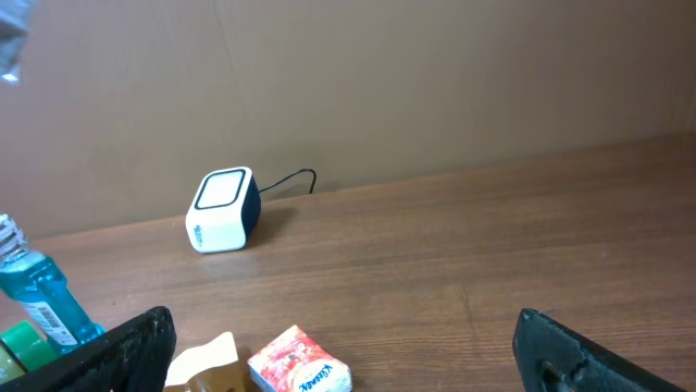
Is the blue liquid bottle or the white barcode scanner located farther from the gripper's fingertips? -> the white barcode scanner
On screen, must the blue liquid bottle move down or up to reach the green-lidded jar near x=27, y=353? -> down
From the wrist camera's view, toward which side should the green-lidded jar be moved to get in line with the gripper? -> right
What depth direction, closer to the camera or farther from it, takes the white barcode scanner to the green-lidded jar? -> closer
